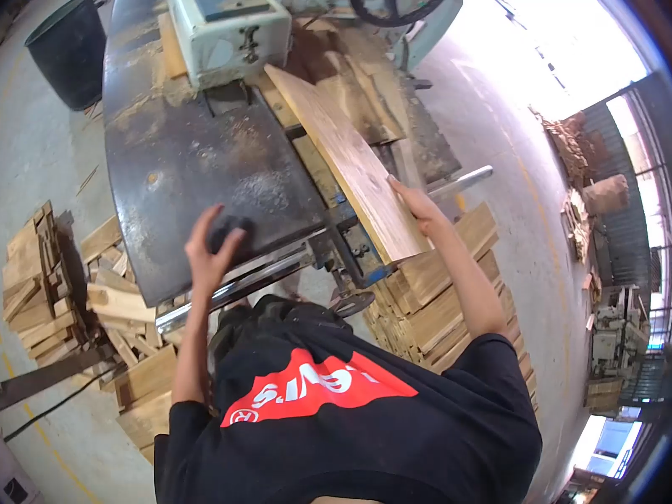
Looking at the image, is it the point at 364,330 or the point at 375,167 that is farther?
the point at 364,330

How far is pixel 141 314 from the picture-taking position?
998 mm

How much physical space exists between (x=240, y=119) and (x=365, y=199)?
42.6 centimetres

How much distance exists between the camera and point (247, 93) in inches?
23.10

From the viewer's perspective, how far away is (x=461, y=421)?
7.08 inches

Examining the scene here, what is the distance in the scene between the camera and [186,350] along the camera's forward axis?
0.36 metres

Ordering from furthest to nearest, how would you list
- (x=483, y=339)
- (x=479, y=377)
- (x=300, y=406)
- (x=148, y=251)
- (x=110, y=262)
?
1. (x=110, y=262)
2. (x=148, y=251)
3. (x=483, y=339)
4. (x=479, y=377)
5. (x=300, y=406)

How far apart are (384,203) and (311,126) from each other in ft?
0.60

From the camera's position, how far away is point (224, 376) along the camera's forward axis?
0.35 metres

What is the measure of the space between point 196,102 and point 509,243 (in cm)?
253.8

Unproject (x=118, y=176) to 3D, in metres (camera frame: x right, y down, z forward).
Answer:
(-0.523, -0.190, 0.444)

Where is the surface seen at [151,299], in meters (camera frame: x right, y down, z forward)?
(-0.392, 0.102, 0.444)

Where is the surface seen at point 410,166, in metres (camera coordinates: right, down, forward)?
(0.216, -0.243, 0.686)

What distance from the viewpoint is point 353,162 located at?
1.411ft

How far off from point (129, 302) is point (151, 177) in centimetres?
92.6

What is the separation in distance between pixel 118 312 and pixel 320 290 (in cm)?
113.9

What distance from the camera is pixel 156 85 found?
1.589ft

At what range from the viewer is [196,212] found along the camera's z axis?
505 mm

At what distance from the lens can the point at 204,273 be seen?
1.310 feet

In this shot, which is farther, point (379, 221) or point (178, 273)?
point (178, 273)

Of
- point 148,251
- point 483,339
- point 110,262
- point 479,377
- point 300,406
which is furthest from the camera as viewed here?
point 110,262

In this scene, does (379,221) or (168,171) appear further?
(168,171)

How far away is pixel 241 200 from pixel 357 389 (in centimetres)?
45.8
